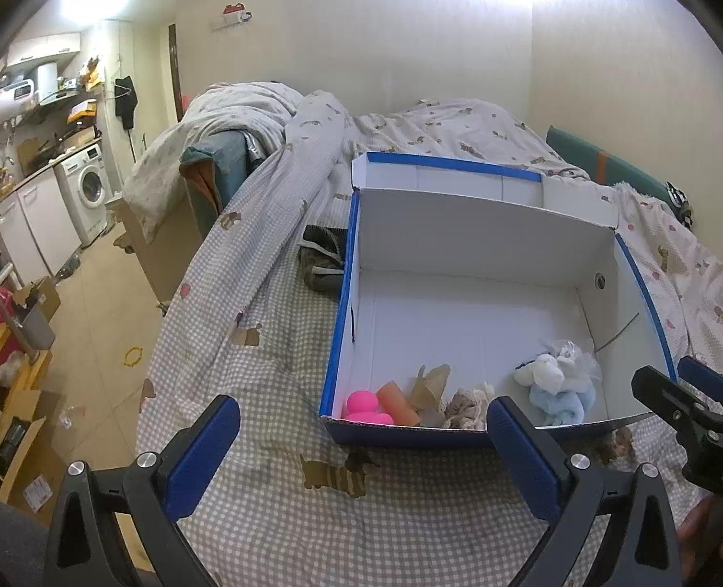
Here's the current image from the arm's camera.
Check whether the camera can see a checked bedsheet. Yes.
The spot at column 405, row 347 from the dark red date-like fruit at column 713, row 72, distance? No dark red date-like fruit in this image.
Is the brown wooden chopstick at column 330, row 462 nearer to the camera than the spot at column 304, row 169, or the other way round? Brown wooden chopstick not found.
